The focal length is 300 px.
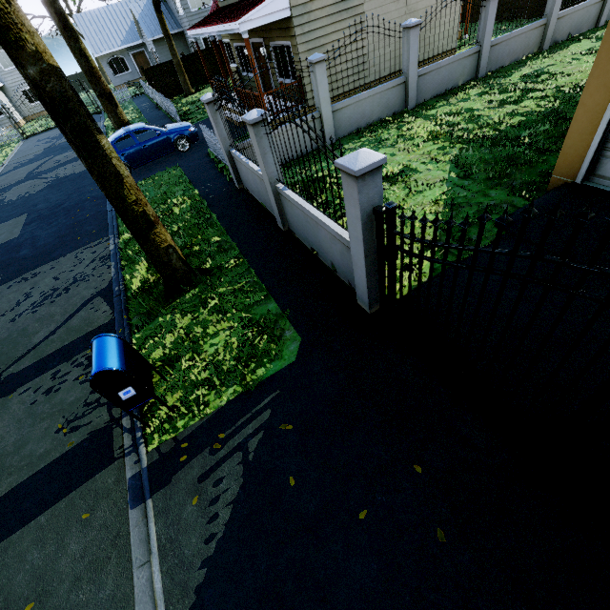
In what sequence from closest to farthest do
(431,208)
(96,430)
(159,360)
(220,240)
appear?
(96,430) → (159,360) → (431,208) → (220,240)

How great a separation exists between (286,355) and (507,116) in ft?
31.3

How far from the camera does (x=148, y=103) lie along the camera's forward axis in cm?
2486

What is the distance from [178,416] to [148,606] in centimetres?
207

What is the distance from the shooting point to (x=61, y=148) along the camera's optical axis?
20.5 m

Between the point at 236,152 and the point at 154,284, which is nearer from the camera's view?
the point at 154,284

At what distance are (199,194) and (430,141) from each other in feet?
23.6

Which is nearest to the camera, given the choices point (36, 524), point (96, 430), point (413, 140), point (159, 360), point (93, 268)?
point (36, 524)

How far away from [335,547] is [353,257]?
3.52 m

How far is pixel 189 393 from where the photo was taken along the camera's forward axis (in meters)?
4.79

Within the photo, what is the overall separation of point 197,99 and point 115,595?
2513 cm

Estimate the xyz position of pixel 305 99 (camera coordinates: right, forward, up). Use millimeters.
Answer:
(20, 12492, 8413)

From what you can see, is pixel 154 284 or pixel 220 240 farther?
pixel 220 240

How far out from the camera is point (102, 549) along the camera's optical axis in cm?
366

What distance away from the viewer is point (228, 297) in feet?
20.1

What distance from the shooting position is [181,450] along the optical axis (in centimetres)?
426

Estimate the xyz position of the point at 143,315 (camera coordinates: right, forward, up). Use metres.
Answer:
(-3.45, 6.51, -0.23)

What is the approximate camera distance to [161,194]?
34.8 feet

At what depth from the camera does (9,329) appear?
722 cm

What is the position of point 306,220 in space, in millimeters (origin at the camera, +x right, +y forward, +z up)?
(28, 5977, 1653)

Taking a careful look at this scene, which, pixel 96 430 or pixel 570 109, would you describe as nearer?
pixel 96 430

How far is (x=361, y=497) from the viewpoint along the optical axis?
11.0ft

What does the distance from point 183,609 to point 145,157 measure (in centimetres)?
1466
